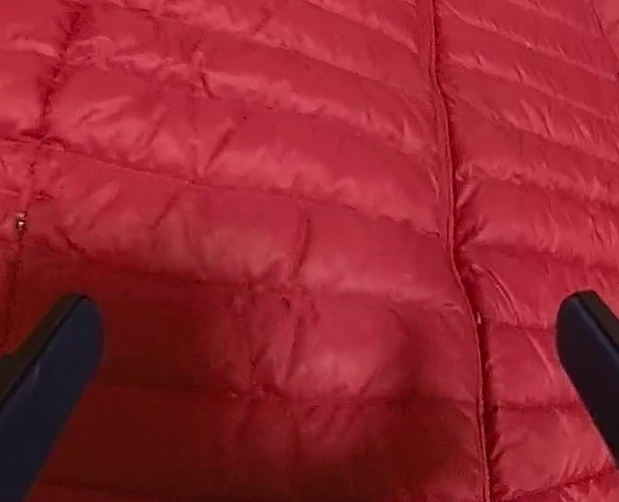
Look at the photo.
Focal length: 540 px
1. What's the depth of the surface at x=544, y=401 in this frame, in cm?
19.7 centimetres
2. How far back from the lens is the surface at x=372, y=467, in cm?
15.7 centimetres
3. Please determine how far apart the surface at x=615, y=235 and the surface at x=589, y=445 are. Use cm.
11.7 centimetres
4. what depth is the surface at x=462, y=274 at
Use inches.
8.4 inches
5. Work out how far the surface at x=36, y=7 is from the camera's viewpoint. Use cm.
16.8 centimetres
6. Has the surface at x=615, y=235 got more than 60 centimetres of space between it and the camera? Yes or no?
no
